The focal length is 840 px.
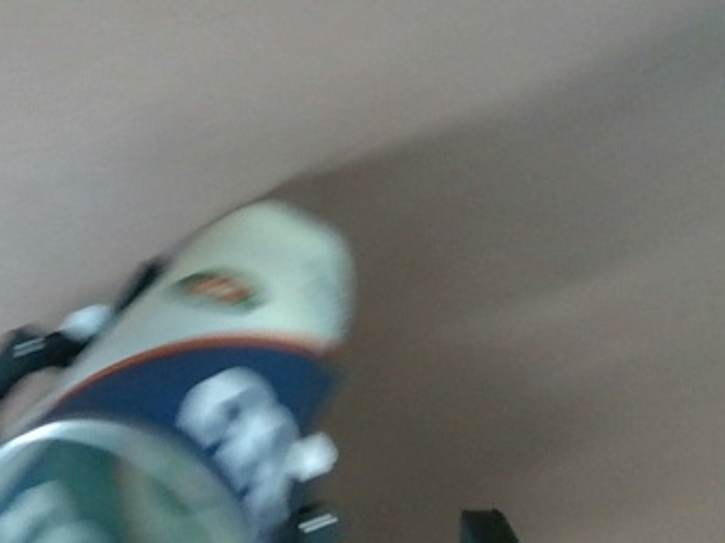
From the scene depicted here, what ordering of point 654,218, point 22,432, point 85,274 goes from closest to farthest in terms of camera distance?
1. point 22,432
2. point 654,218
3. point 85,274

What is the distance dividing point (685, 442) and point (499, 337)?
9.3 centimetres

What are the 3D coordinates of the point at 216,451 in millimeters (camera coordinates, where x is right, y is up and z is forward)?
(-34, -42, 196)

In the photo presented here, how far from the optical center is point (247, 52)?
34.7 cm

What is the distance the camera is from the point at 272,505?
0.21 meters

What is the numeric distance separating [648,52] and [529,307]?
115 millimetres

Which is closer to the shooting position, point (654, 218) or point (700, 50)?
point (700, 50)

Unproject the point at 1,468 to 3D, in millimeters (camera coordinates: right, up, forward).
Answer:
(-80, -44, 179)

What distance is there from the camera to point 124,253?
1.232 ft

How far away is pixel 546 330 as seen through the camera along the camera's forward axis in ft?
1.23

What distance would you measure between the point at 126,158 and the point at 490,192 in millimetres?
160

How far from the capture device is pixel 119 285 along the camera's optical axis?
379 millimetres

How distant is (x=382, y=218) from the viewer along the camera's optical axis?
14.39 inches

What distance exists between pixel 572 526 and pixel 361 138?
8.10 inches

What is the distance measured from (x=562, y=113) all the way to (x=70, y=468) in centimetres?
24.0

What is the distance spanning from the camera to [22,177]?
36.8cm

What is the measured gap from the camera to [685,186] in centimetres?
35.0

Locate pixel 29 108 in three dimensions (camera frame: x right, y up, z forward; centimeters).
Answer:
(-14.9, 7.3, 35.7)

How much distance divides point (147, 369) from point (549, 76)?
21.2 cm

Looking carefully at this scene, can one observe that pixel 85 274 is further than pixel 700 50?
Yes

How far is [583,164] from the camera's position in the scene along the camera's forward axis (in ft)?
1.15

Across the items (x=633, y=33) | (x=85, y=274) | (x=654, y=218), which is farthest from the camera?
(x=85, y=274)

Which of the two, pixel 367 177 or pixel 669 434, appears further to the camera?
pixel 669 434
